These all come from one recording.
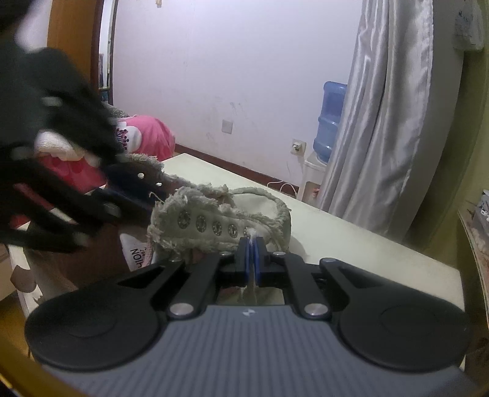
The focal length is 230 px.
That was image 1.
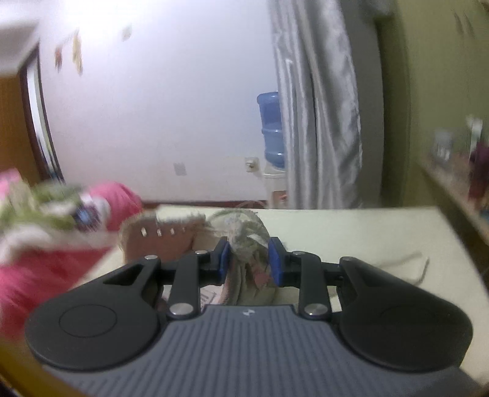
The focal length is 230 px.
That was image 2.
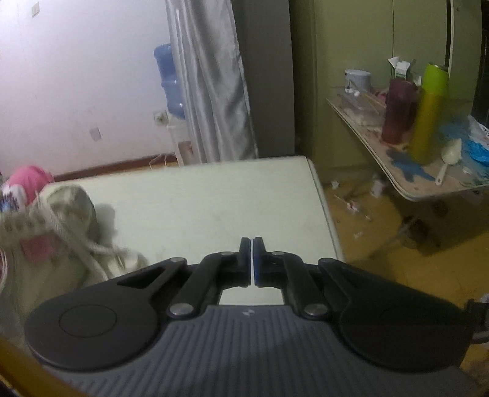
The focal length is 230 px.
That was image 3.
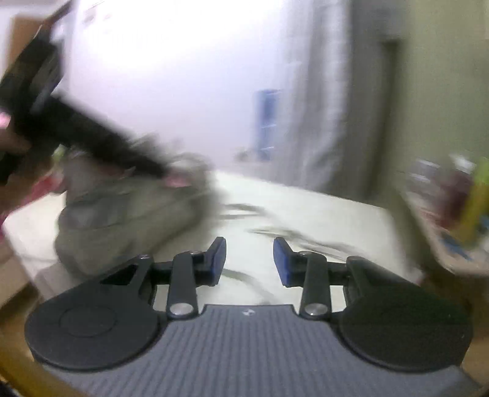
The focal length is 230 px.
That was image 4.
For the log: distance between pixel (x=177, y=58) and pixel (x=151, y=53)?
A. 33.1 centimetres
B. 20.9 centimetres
A
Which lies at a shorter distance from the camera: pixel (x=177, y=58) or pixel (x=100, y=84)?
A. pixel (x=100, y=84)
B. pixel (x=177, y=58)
B
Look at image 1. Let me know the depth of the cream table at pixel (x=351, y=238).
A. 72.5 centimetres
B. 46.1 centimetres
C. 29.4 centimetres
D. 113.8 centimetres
C
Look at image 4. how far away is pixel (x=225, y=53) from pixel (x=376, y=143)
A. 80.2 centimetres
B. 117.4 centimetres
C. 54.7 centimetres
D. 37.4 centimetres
A
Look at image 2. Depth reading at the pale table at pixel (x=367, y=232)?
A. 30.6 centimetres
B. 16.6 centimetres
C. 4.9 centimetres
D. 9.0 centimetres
A
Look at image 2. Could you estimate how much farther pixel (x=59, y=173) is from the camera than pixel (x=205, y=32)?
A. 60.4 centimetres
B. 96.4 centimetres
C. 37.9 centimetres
B
